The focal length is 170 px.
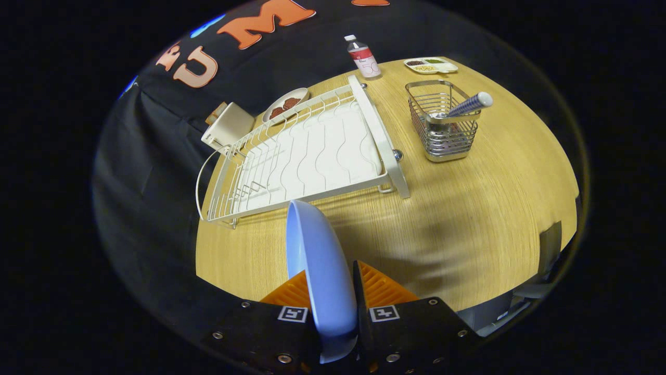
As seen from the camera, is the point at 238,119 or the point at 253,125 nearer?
the point at 238,119

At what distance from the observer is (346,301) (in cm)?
7.6

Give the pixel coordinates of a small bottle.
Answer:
[362,56]

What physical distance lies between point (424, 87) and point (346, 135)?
0.25 m

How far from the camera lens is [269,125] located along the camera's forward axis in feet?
1.12

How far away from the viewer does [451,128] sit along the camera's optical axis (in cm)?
14.9

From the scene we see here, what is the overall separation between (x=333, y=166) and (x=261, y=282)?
0.940 feet

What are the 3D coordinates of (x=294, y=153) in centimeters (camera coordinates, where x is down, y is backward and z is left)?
(-10.2, -35.6, 9.5)

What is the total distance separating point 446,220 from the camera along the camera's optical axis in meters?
0.17

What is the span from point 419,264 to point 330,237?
13.0cm

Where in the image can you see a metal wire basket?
(444,125)

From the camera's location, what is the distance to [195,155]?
72.0 cm

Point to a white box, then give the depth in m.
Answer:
[228, 127], 0.458 m

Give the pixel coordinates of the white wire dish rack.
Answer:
[307,157]

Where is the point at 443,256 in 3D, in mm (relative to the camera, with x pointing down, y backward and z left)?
(83, -159, -123)

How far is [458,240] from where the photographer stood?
158mm

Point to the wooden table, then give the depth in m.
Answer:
(468, 219), 0.161 m

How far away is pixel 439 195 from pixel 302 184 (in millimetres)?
228

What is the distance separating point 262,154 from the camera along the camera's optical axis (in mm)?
419

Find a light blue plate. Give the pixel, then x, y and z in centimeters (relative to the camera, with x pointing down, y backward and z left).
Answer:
[318,260], at (4.4, -9.1, 1.1)

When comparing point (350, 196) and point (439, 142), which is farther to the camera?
point (350, 196)

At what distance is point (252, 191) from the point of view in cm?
37.2

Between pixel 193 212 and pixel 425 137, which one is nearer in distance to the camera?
pixel 425 137
